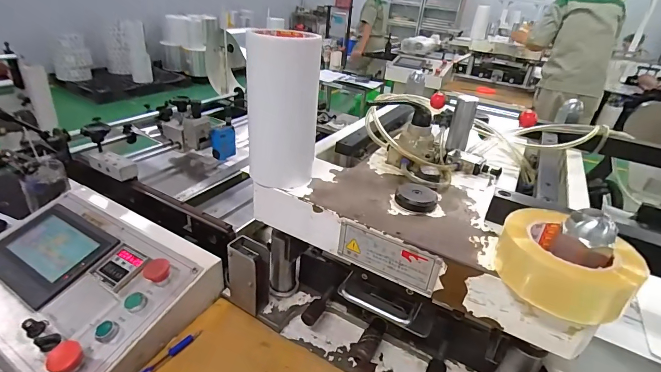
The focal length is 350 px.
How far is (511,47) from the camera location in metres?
2.444

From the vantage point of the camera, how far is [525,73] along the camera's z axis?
250.6 cm

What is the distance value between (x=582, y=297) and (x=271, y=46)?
0.431 metres

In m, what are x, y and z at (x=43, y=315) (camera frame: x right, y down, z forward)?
(-0.434, 0.197, 0.535)

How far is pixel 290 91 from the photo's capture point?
18.28 inches

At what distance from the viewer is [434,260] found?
1.366ft

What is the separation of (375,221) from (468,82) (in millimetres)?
2567

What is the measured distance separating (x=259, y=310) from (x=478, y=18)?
2.663 meters

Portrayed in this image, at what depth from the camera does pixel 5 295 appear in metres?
0.571

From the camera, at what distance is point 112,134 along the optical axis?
3.733ft

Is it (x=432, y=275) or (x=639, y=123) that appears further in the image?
(x=639, y=123)

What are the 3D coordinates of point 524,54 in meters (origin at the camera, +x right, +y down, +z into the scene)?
(1.342, -0.903, 2.438)

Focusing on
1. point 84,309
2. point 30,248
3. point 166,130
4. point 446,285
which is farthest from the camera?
point 166,130

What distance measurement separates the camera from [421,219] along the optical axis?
474mm

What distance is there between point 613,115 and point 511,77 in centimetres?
67.9

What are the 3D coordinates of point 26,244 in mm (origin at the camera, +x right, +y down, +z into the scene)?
(-557, 106, 647)

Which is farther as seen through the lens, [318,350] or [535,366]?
[318,350]

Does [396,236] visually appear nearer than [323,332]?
Yes

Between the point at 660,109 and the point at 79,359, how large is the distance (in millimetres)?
2645

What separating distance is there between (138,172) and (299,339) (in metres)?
0.527

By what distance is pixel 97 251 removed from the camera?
0.620 meters

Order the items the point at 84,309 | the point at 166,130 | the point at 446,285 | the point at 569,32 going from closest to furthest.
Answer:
the point at 446,285, the point at 84,309, the point at 166,130, the point at 569,32

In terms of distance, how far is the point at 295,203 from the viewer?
0.499 meters
